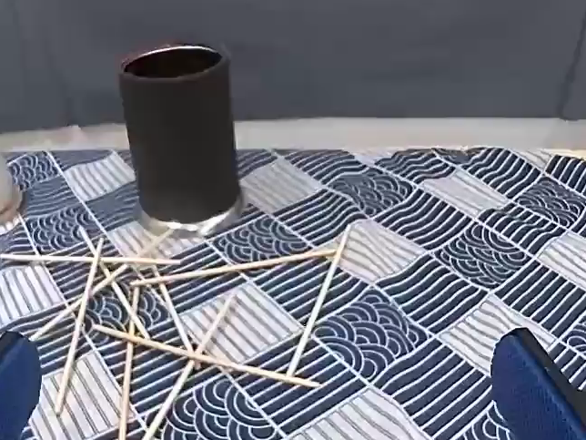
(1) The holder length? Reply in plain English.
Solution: It's about 19.1 cm long.
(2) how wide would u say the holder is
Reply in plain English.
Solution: I'd say 10.0 cm.
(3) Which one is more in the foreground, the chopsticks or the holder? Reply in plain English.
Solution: That would be the chopsticks.
